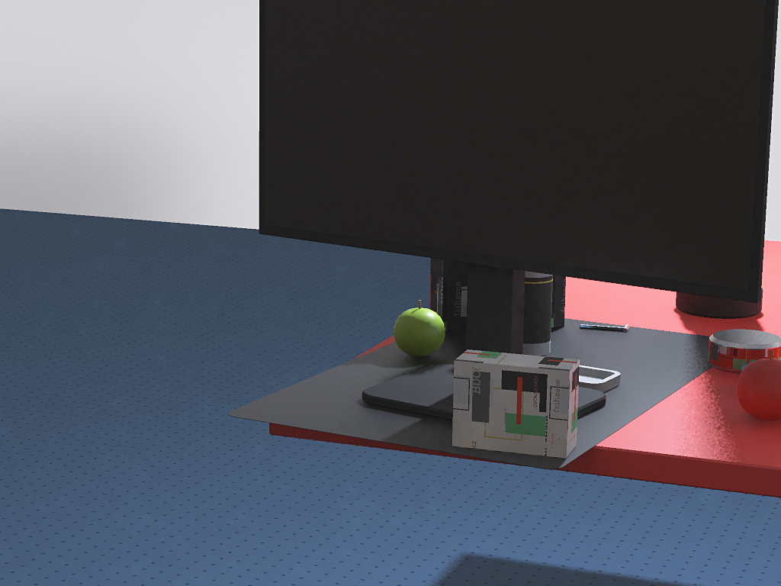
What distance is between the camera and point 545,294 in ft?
6.70

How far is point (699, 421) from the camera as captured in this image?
1792 millimetres

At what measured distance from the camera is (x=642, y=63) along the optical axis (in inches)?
66.22

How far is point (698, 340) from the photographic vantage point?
2.15 meters

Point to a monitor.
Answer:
(522, 147)

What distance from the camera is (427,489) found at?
3791 mm

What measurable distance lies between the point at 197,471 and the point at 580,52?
2.34 metres

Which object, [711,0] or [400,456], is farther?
[400,456]

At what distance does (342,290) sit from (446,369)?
3918 millimetres

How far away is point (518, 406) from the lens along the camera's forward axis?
1.66 m

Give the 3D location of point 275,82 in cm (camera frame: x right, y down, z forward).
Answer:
(-12.6, -23.2, 193.5)

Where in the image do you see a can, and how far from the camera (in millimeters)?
(741, 349), 1975 millimeters

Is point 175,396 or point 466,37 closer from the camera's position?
point 466,37

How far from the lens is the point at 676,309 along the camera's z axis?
7.621 feet

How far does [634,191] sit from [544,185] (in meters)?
0.10

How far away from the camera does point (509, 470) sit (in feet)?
12.91

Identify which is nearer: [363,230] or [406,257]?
[363,230]

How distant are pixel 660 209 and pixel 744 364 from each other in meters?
0.35

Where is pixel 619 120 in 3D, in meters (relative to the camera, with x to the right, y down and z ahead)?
(0.222, -0.167, 1.705)
